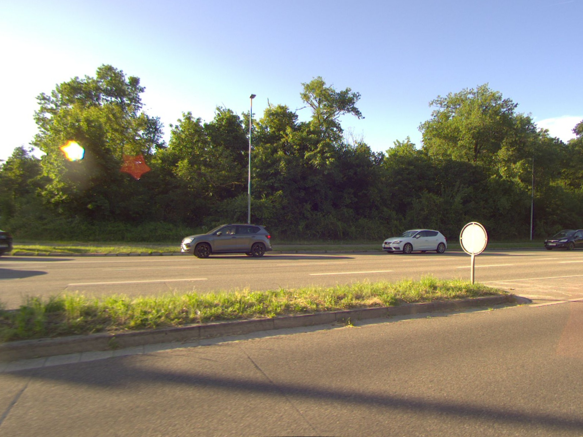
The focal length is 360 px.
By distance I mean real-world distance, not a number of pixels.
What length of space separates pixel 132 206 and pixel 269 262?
16982 mm

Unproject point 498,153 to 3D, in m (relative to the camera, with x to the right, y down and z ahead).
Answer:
(20.66, -6.20, 35.01)

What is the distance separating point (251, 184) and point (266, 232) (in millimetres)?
11560

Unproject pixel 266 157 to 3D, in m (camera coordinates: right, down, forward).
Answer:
(-2.01, -4.83, 29.74)

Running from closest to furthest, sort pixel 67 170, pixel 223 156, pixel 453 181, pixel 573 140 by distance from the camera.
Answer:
1. pixel 67 170
2. pixel 223 156
3. pixel 453 181
4. pixel 573 140

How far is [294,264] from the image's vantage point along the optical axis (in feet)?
43.3

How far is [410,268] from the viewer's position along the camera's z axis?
476 inches

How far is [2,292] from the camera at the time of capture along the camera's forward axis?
706cm

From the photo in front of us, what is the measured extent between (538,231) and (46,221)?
149 feet

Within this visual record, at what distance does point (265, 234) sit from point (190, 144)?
21.3 meters

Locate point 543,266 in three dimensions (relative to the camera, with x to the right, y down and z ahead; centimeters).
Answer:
(917, 168, 1265)

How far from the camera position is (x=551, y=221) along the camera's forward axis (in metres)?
39.0

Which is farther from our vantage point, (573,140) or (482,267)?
(573,140)

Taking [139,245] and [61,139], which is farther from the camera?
[61,139]

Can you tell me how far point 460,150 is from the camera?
37.0m

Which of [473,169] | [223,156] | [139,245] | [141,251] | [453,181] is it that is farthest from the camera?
[473,169]

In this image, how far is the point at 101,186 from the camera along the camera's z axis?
2620 centimetres

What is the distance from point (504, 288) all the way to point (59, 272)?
11.7 m

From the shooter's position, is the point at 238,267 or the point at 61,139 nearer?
the point at 238,267

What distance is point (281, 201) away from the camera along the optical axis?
29449 mm

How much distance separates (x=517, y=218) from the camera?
131 feet

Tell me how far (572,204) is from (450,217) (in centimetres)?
1910

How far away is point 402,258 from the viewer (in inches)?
636
